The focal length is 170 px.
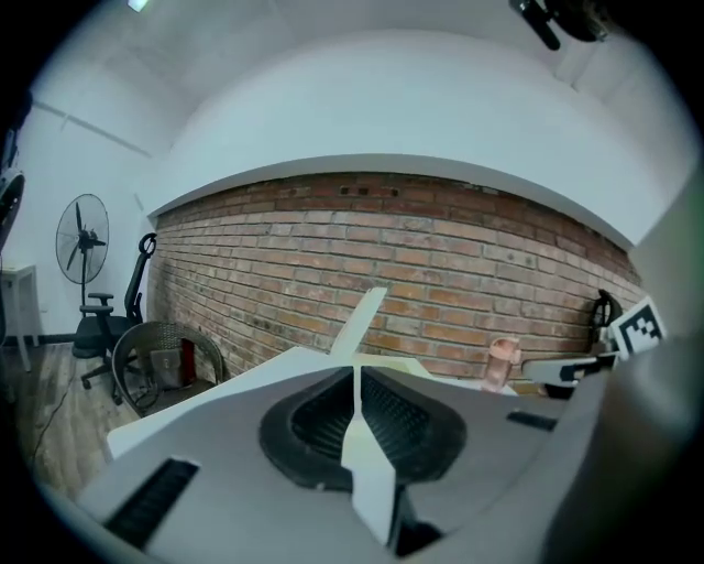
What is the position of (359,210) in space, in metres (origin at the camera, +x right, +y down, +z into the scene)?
(0.020, -0.264, 0.586)

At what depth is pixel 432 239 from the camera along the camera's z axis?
20.54 inches

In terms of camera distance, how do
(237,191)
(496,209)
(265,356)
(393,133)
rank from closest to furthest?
(393,133) → (496,209) → (265,356) → (237,191)

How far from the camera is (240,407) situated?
0.050m

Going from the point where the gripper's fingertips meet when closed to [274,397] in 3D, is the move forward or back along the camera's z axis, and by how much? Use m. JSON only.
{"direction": "back", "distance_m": 0.047}

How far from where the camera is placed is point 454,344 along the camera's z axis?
1.591 feet

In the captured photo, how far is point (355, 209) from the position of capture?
588 mm

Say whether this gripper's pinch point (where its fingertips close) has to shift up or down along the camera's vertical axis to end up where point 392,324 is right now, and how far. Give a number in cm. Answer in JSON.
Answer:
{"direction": "down", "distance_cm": 8.8}

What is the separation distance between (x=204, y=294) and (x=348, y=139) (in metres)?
1.057

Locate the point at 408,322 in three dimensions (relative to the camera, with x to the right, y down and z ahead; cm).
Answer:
(18.1, 13.3, 52.5)

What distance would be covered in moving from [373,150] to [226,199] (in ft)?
2.874

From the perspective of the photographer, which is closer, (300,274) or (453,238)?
(453,238)

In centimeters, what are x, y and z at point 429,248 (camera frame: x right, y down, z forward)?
(25.5, -11.4, 52.3)

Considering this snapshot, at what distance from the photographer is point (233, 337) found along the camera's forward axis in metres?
0.691

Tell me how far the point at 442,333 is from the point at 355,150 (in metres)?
0.658

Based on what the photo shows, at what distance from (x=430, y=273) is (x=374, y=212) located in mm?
293

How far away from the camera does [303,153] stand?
0.493 m

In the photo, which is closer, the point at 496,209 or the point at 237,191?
the point at 496,209

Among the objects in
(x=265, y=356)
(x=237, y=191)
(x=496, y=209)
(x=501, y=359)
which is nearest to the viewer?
(x=501, y=359)

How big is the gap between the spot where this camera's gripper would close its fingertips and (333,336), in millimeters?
497

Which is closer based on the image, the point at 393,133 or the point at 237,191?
the point at 393,133

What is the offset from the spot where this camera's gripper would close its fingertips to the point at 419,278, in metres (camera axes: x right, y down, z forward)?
(0.209, -0.067, 0.416)

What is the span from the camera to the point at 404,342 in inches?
20.64

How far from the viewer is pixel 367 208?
57.8 centimetres

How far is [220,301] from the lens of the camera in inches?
28.54

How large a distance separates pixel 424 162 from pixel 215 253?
3.499 feet

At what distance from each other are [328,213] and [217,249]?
0.677 m
